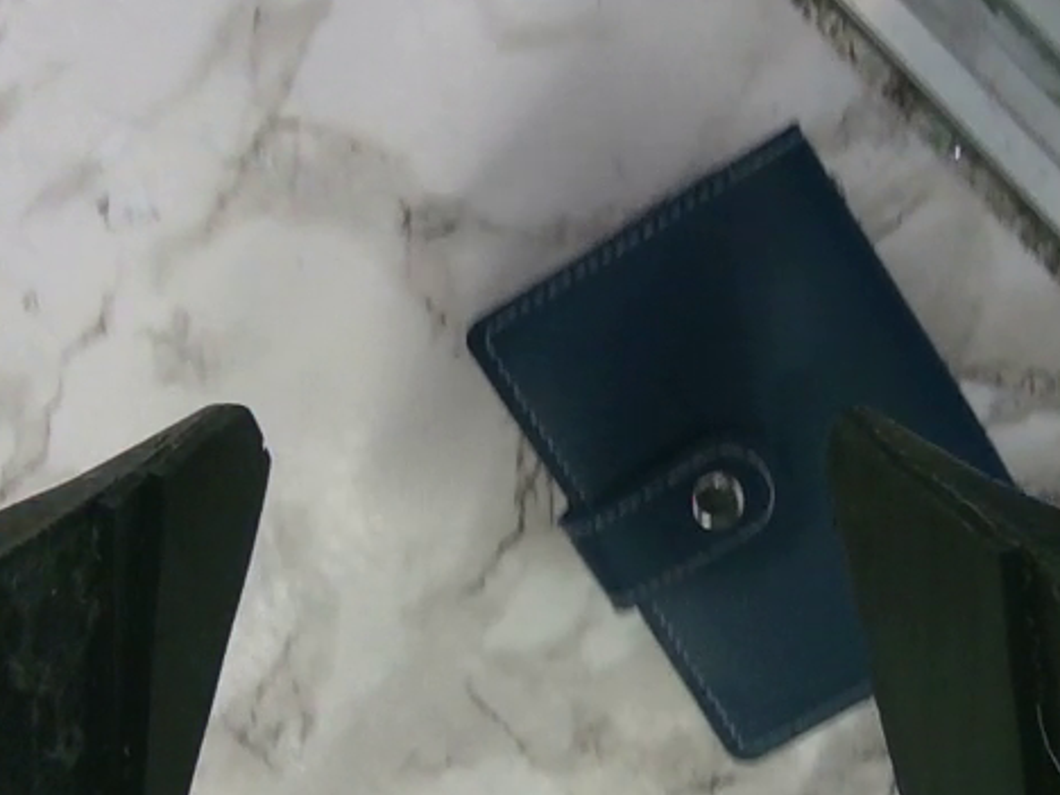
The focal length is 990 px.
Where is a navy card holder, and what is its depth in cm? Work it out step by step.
Position in the image: (678, 358)
Edges: (585, 559), (932, 346)
Apparent span = sqrt((932 - 585)^2 + (559 - 346)^2) = 407 px
Actual span: about 7.8 cm
Depth = focal length * actual span / apparent span = 990 * 7.8 / 407 = 19.0 cm
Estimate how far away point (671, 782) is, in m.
0.214
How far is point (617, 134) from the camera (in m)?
0.202
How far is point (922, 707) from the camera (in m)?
0.109
